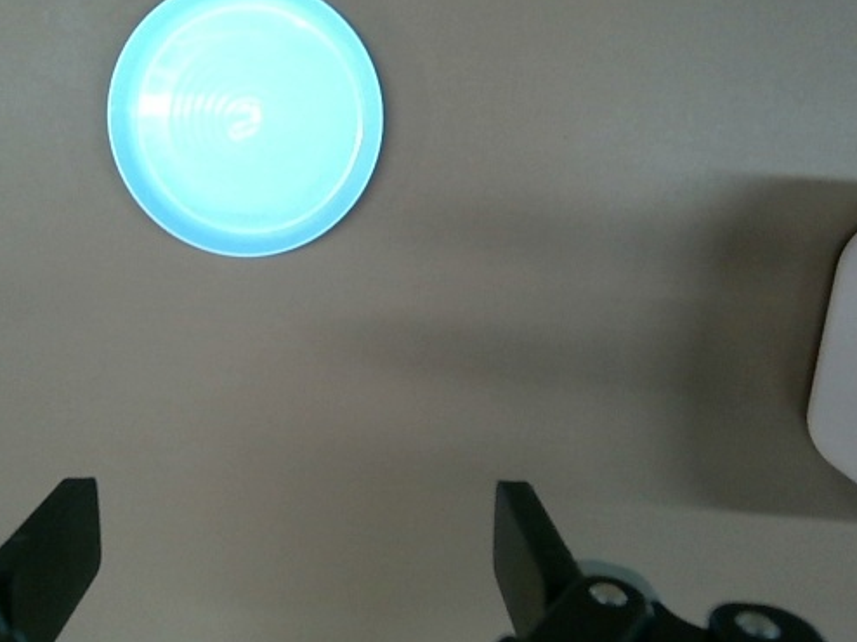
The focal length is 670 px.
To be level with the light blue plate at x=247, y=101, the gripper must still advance 310 millimetres.
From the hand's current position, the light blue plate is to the left.
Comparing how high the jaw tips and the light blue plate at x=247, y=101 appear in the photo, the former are lower.
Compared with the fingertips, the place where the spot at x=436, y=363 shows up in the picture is higher.
